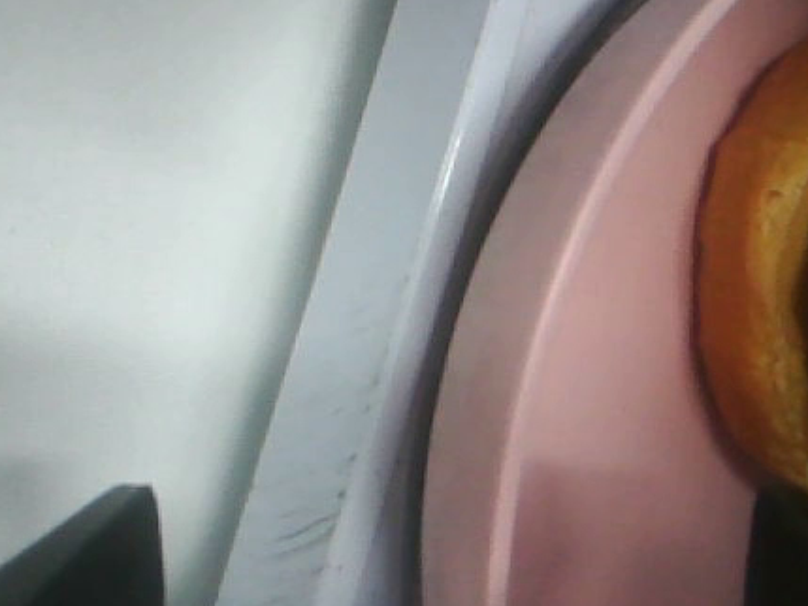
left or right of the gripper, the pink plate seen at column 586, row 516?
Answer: Right
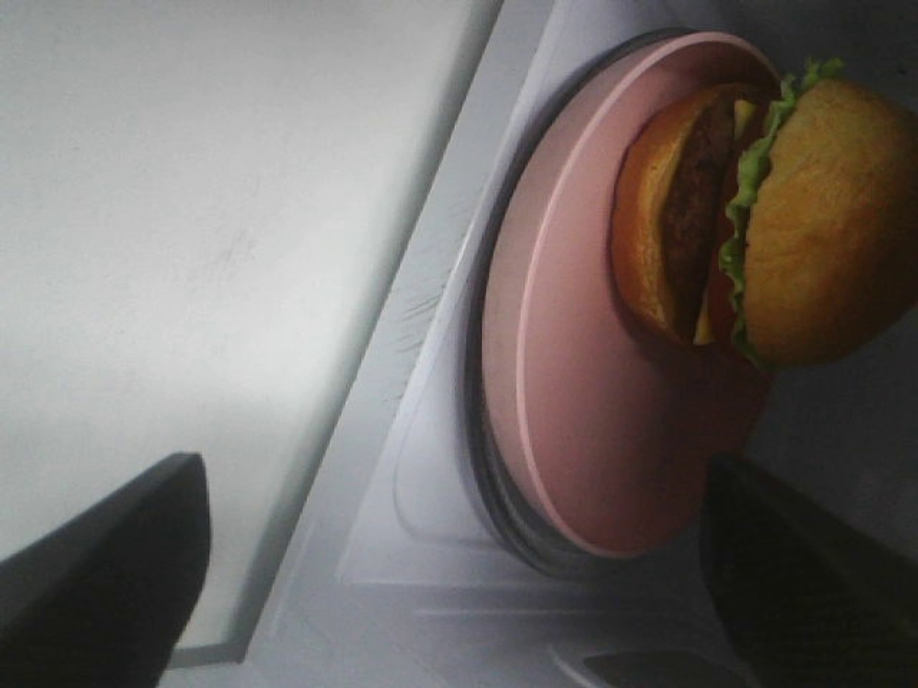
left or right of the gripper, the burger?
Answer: Right
